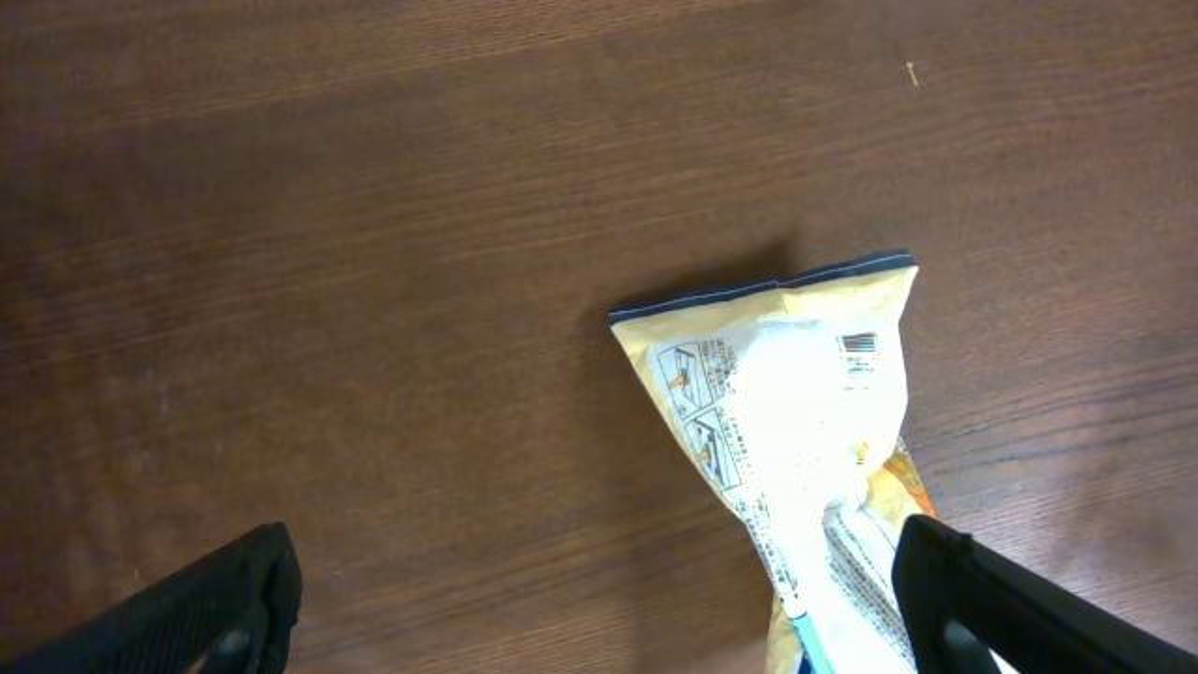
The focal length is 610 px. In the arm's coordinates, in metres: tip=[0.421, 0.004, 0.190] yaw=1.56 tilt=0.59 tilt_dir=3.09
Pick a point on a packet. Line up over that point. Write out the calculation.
Packet: pixel (768, 358)
Going straight down, the gripper lands at: (586, 462)
Offset right in the image ≈ 0.074 m
Offset up in the image ≈ 0.046 m
Image right, in the arm's axes = (cos(yaw), sin(yaw)) = (cos(1.56), sin(1.56)) = (0.011, 1.000)
Image up, in the arm's axes = (-sin(yaw), cos(yaw)) = (-1.000, 0.011)
Move = offset right · image right + offset up · image up = 0.074 · (0.011, 1.000) + 0.046 · (-1.000, 0.011) = (-0.045, 0.075) m
Goal = tip + move = (0.421, 0.004) + (-0.045, 0.075) = (0.376, 0.079) m
Length of the move = √((-0.045)² + 0.075²) = 0.087 m
Lined up before the move (within 0.02 m)? 0.087 ≥ 0.02, so no
